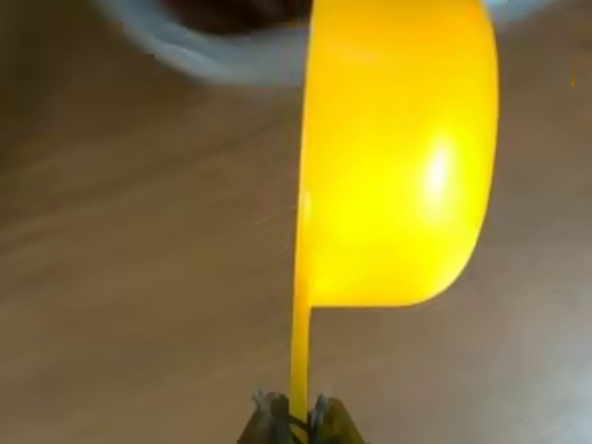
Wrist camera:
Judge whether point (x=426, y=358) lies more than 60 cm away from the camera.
no
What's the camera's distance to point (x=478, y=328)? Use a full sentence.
The distance from the camera to point (x=478, y=328) is 24 cm.
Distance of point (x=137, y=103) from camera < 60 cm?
yes
